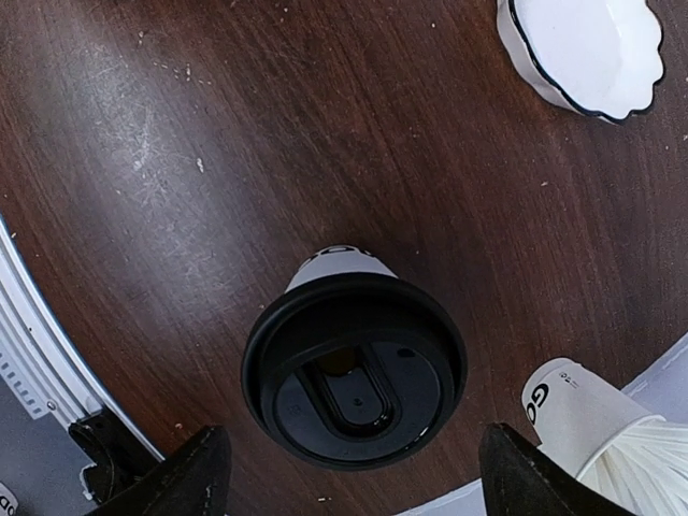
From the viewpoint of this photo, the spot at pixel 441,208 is 231 mm away.
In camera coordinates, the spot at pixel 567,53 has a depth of 197 mm.
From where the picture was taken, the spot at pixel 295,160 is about 217 mm away.
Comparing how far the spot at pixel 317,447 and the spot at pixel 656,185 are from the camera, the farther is the spot at pixel 656,185.
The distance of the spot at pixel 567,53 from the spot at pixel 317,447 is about 281 mm.
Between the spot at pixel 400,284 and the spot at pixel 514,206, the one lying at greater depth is the spot at pixel 514,206.
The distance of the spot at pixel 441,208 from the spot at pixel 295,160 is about 98 mm.
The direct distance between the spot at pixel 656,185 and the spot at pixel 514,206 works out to 159 mm.
